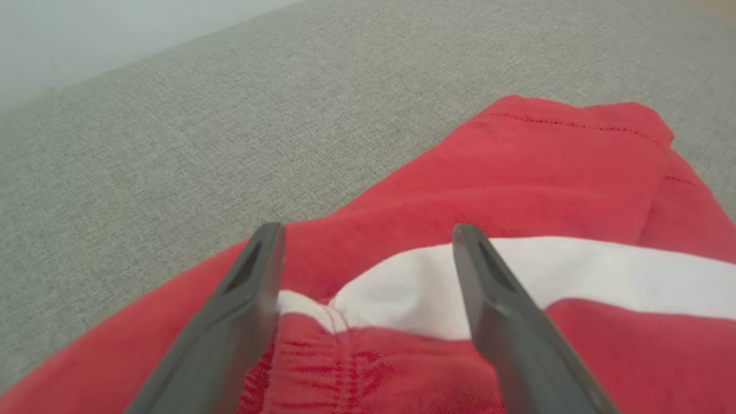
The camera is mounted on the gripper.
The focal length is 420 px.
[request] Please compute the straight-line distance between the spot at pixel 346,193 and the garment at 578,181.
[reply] Somewhere around 9.0 centimeters.
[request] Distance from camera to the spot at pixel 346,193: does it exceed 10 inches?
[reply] No.
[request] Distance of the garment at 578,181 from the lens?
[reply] It's about 15.1 centimeters away.
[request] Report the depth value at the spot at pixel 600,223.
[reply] 13.6 centimeters.
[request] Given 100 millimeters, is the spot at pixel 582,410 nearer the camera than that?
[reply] Yes.
